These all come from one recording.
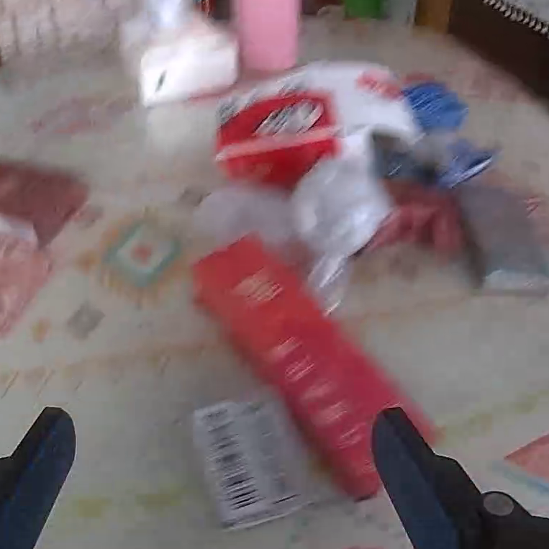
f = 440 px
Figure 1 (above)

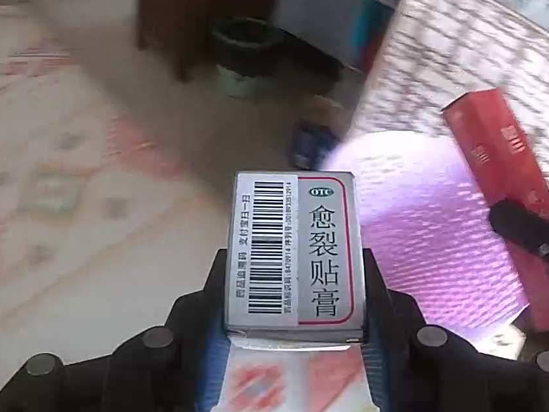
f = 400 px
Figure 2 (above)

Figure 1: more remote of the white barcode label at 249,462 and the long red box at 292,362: long red box
